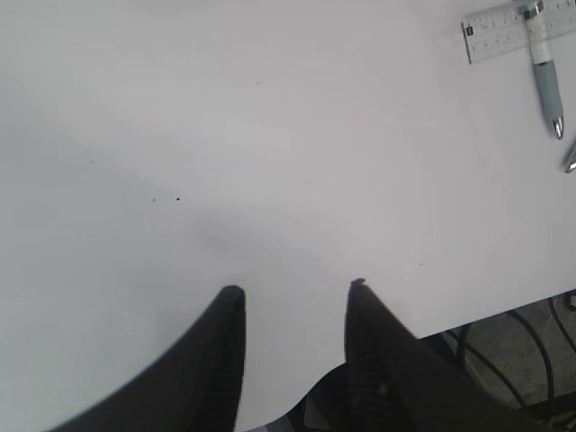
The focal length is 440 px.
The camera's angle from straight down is 19°.
